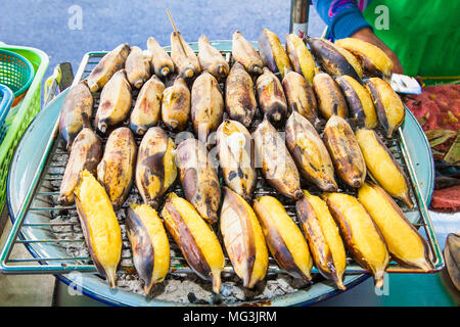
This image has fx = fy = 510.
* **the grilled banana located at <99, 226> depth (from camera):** 51.1 centimeters
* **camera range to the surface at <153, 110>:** 63.4 centimeters
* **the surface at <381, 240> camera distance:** 50.4 centimeters
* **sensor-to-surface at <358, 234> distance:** 50.6 centimeters
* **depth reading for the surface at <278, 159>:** 57.0 centimeters
